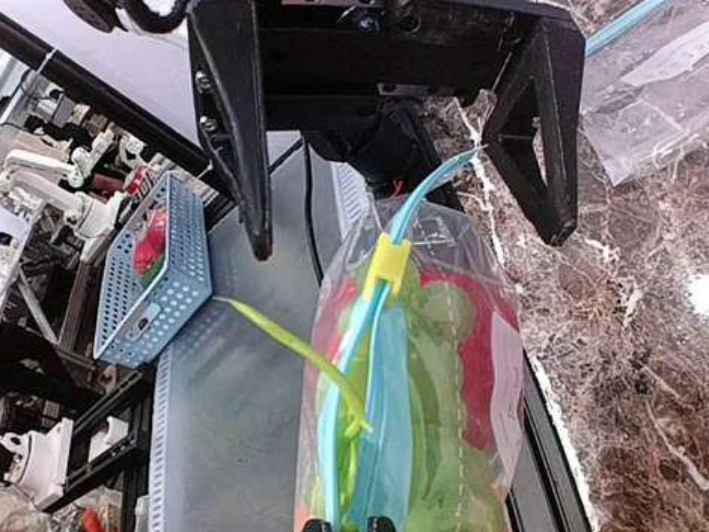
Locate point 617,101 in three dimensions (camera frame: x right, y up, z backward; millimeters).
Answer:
(213, 133, -367)

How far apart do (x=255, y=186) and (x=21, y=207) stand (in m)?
4.096

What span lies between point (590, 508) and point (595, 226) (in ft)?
0.641

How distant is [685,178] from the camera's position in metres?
0.310

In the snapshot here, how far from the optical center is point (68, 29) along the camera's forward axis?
550 millimetres

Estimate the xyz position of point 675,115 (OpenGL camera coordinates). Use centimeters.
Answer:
(23.9, 11.3, -32.3)

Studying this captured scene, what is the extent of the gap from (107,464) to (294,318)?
382 mm

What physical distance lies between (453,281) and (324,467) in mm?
61

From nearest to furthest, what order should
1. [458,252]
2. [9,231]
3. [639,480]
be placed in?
[458,252] → [639,480] → [9,231]

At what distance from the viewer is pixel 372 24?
17.6 centimetres

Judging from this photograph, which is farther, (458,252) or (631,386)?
(631,386)

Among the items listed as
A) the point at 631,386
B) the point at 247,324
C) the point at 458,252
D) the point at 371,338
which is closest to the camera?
the point at 371,338

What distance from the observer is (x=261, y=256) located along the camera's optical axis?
0.462 ft

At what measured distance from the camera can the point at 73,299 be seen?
3.404m

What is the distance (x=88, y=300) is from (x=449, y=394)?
3879 millimetres

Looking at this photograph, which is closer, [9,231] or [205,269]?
[205,269]

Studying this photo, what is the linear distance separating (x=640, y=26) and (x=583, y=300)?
0.273m

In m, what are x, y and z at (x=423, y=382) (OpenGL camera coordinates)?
(0.015, -0.026, -0.112)

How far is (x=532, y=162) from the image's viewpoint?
18.8cm

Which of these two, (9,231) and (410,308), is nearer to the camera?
(410,308)

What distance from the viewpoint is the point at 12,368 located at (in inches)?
86.23

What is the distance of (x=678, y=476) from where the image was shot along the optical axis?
23.3 centimetres

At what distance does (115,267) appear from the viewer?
86.1 centimetres
